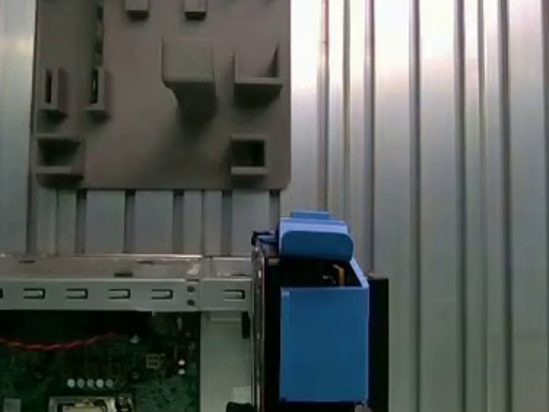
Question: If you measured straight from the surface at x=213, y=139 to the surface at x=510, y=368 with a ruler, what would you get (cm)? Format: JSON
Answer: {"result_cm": 31.5}

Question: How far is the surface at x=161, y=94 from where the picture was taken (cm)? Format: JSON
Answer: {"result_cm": 46.9}

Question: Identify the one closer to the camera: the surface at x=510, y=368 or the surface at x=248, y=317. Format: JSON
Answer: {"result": "surface at x=248, y=317"}

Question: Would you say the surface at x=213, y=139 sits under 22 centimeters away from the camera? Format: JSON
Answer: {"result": false}

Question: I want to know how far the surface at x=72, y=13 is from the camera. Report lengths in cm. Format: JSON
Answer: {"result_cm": 46.3}

